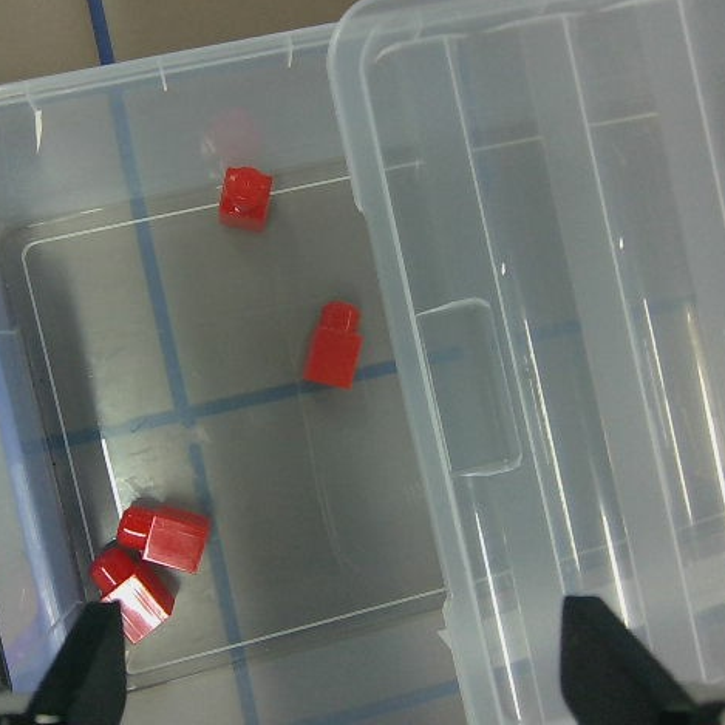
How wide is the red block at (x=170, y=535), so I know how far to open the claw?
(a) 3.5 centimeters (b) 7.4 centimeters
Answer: a
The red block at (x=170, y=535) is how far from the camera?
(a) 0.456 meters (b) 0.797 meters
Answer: a
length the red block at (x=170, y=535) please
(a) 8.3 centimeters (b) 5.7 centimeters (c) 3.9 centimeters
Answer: b
